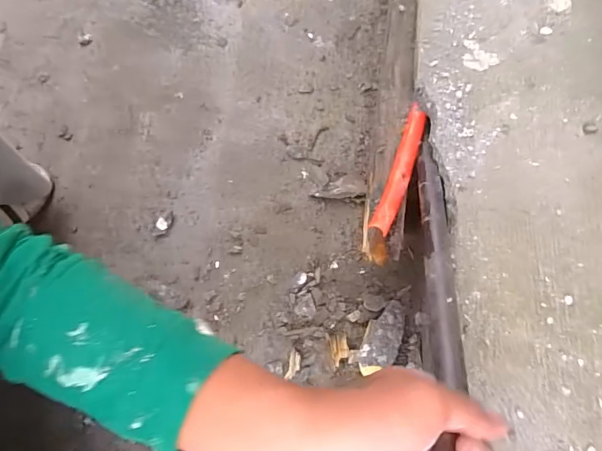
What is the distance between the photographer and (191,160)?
644 millimetres

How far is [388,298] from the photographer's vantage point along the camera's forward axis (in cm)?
51.4

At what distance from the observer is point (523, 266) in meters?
0.38

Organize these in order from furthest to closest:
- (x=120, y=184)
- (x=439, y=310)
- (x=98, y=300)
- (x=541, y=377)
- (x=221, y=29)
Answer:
(x=221, y=29)
(x=120, y=184)
(x=541, y=377)
(x=439, y=310)
(x=98, y=300)

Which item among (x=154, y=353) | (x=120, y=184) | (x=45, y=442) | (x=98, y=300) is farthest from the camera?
(x=120, y=184)

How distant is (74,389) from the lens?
0.27m

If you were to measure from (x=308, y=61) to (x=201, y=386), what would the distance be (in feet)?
1.68

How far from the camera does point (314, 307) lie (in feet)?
1.66

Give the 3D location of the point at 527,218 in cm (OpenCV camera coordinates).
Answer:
(21.3, -0.6, 39.4)

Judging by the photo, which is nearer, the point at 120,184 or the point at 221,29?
the point at 120,184

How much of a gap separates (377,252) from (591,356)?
0.20 metres

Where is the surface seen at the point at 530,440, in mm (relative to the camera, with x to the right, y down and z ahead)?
(186, 175, 340)

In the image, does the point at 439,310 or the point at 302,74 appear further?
the point at 302,74

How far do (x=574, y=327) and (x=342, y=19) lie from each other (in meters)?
0.52

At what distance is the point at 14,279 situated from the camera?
27.1cm

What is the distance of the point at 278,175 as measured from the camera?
1.843ft

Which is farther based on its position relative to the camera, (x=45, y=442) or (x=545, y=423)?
(x=45, y=442)

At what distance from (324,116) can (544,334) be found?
0.38 m

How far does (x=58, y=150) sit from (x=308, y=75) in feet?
1.31

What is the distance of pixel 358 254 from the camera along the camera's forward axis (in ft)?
1.74

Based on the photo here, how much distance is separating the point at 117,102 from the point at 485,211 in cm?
57.2

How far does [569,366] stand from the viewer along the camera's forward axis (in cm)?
35.5

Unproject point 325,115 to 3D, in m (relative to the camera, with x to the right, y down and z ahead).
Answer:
(0.035, -0.155, 0.592)
